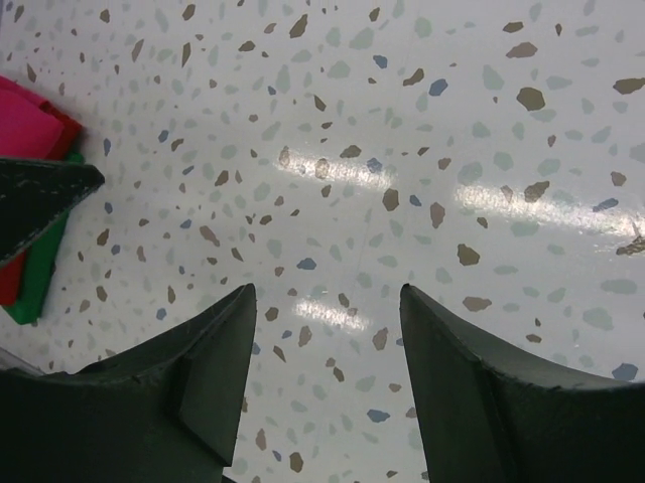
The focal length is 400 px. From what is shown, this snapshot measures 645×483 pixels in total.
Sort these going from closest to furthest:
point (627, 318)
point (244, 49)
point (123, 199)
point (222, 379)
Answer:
1. point (222, 379)
2. point (627, 318)
3. point (244, 49)
4. point (123, 199)

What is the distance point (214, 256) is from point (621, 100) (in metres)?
0.367

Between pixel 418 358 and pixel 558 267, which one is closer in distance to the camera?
pixel 418 358

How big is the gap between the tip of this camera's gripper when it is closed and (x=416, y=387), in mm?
46

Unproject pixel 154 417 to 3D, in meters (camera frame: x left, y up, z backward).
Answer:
(0.029, -0.028, -0.064)

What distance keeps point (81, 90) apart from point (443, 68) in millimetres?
437

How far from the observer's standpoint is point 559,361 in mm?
289

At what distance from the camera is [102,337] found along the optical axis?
1.538ft

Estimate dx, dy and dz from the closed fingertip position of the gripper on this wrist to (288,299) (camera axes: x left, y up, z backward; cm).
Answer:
(3.8, -3.1, -22.5)

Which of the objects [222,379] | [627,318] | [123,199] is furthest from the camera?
[123,199]

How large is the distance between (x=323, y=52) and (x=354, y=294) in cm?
22.2

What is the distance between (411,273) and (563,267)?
0.368ft

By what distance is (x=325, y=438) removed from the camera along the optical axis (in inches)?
14.14

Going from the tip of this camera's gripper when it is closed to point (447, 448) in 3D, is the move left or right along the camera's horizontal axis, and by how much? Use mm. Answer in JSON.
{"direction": "right", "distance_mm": 29}

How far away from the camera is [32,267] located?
475 millimetres

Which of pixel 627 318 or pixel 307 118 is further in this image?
pixel 307 118

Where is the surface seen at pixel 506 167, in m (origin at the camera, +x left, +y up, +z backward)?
(-0.135, 0.062, -0.303)

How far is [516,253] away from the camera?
30.0 cm

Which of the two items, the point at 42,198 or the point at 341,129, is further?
the point at 341,129

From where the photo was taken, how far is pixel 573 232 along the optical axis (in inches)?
11.26

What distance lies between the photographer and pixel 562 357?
288 mm

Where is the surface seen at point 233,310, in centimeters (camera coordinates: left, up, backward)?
(2.8, -1.8, -11.4)

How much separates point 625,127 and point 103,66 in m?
0.536

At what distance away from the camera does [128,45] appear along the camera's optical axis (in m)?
0.456

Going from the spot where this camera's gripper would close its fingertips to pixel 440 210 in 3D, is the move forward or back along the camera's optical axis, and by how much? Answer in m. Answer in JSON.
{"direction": "forward", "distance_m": 0.172}

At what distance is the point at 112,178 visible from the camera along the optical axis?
464mm

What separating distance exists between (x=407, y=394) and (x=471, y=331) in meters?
0.254
